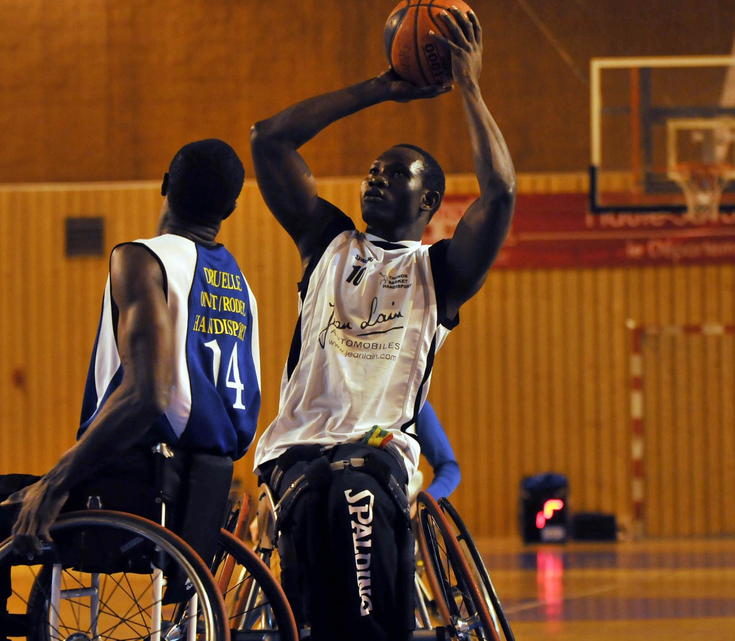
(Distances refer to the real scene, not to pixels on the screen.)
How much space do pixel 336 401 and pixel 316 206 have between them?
76cm

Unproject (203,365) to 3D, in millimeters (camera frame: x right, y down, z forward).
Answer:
(-387, 105, 5699)

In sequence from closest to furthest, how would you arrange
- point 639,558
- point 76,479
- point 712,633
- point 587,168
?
point 76,479
point 712,633
point 639,558
point 587,168

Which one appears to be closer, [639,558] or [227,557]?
[227,557]

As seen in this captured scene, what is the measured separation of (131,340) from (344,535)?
0.76 metres

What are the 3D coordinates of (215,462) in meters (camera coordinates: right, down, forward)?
(-0.35, 0.33, 5.59)

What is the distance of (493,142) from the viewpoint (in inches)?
248

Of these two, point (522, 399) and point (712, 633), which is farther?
point (522, 399)

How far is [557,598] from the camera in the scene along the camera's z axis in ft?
48.8

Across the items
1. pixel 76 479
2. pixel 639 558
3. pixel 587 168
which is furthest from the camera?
pixel 587 168

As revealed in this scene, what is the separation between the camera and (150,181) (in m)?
23.9

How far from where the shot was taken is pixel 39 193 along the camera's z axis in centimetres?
2379

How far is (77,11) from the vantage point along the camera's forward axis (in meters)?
24.2

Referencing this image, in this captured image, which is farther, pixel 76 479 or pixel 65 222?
pixel 65 222

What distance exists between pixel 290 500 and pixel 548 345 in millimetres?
17505

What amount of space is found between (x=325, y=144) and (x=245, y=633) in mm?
18297

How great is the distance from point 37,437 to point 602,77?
21.5 ft

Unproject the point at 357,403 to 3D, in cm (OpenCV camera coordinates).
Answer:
(-2, 21, 628)

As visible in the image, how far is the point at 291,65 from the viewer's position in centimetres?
2385

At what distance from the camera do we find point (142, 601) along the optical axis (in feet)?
42.5

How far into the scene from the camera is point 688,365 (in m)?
23.0

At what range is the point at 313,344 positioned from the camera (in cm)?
649

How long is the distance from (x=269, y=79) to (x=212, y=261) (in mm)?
18176
